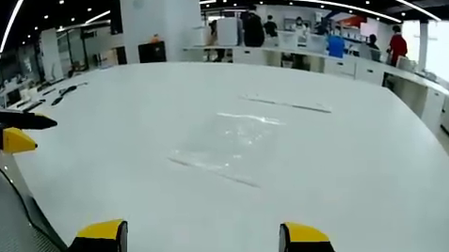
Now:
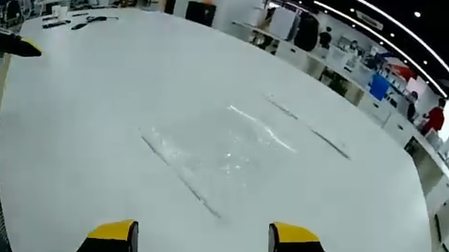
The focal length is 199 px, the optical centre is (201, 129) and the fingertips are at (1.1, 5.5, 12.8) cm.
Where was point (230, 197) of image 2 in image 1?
[252, 170]
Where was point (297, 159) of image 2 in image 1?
[290, 130]
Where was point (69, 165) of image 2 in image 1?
[121, 198]
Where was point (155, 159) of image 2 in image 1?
[187, 167]
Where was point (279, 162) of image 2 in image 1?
[276, 137]
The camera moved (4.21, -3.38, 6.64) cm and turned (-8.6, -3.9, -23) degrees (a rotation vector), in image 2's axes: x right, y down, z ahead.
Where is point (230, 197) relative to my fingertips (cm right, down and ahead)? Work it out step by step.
Same point in image 1: (252, 170)
Lens distortion: small
Corrected for the turn = (252, 170) rotated by (8.6, 3.9, 23) degrees = (251, 160)
Shift in y = 160 - 197 = -37 px
Pixels from centre = 160 - 129 = 31 px
Depth = (focal length * move down - pixels from centre * move ahead) / shift = (199 * (-3.38) - 31 * 6.64) / (-37) = (-672.62 - 205.84) / (-37) = -878.46 / (-37) = 23.7 cm
Right of the camera ≈ 3.6 cm
Down from the camera ≈ 8.5 cm
Offset = (right, down, depth) - fingertips = (3.6, 8.5, 23.7) - (1.1, 5.5, 12.8) = (2.5, 3.0, 10.9) cm
Would the fingertips close on that exact spot? no
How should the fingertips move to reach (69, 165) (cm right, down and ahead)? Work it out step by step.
Same point in image 1: (121, 198)
Lens distortion: too large to triangulate
Estimated depth ≈ 20.5 cm
Right of the camera ≈ -16.5 cm
Down from the camera ≈ 4.5 cm
Offset = (right, down, depth) - fingertips = (-16.5, 4.5, 20.5) - (1.1, 5.5, 12.8) = (-17.6, -1.0, 7.7) cm
Would the fingertips close on that exact spot? no
